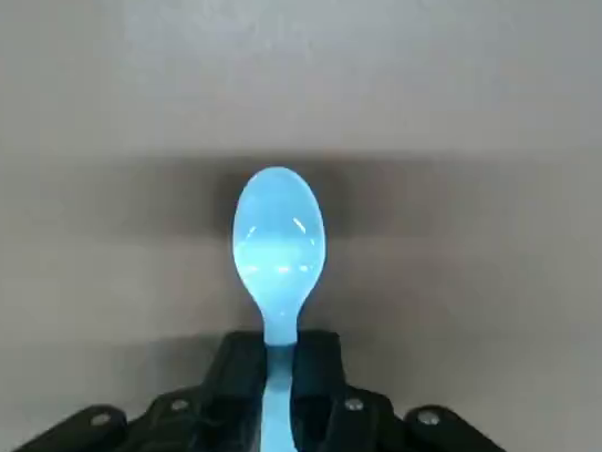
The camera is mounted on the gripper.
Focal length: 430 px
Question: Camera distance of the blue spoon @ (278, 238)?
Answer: The depth is 139 millimeters.

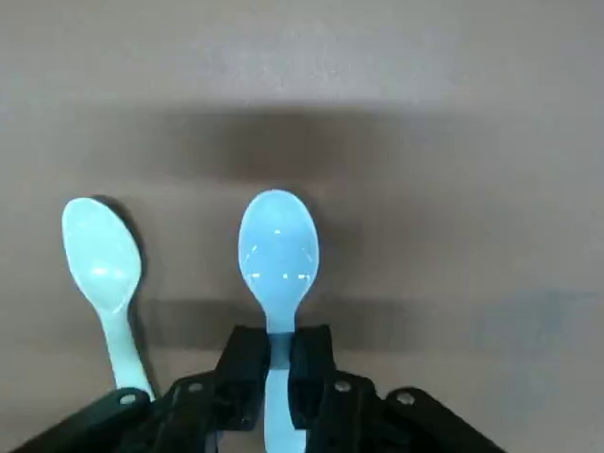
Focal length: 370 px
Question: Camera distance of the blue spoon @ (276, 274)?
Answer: The depth is 147 millimeters.

